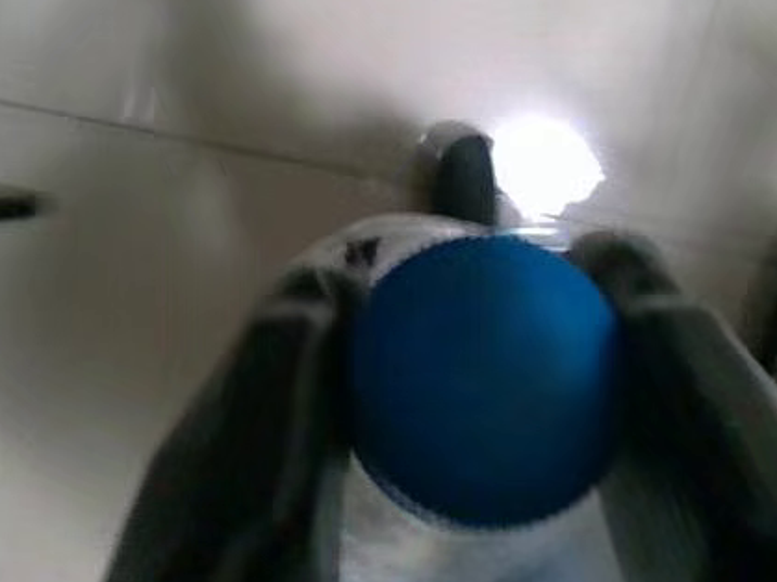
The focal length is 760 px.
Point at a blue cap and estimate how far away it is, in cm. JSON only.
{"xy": [484, 343], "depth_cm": 7.4}
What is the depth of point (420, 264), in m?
0.08
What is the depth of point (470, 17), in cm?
55.4
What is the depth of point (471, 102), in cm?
56.7
